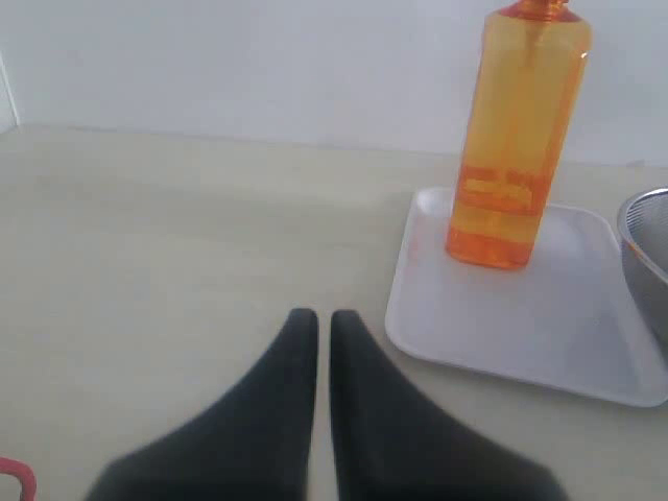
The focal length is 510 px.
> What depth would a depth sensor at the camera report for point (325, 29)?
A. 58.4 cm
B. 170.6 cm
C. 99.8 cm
A. 58.4 cm
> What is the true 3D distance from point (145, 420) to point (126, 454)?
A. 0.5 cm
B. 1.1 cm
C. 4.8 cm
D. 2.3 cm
D. 2.3 cm
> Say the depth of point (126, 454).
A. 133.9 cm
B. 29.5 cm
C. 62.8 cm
B. 29.5 cm
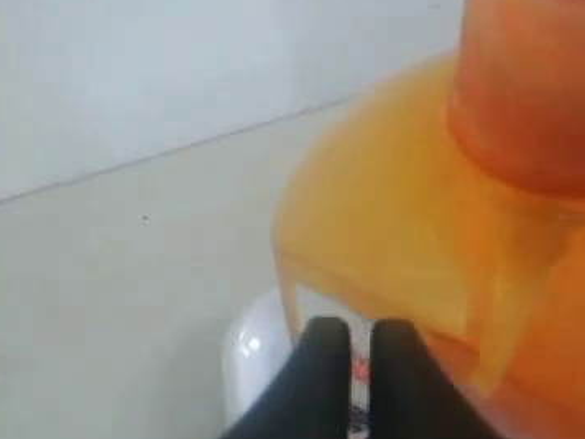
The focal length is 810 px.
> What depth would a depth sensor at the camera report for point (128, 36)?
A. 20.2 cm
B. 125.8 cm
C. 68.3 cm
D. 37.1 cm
D. 37.1 cm
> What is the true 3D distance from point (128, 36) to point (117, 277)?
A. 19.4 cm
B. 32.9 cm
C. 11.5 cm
C. 11.5 cm
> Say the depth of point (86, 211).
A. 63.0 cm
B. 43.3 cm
B. 43.3 cm
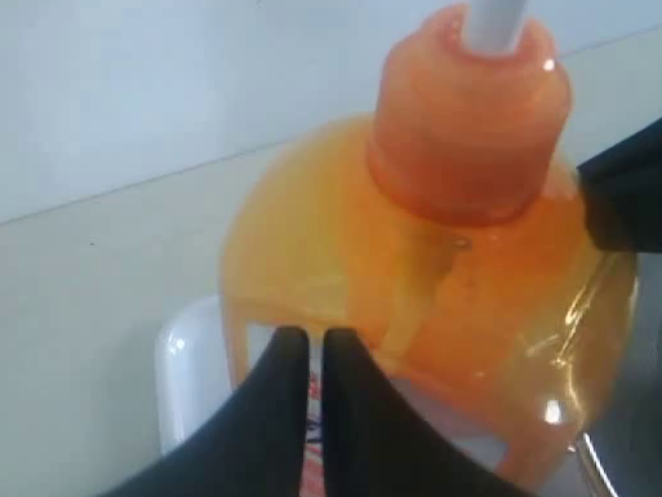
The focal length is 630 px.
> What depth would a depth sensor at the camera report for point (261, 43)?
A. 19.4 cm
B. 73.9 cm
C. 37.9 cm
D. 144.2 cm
C. 37.9 cm
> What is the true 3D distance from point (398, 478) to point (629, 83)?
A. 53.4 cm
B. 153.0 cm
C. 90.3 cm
A. 53.4 cm
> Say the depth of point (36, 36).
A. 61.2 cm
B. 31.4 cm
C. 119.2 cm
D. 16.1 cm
B. 31.4 cm
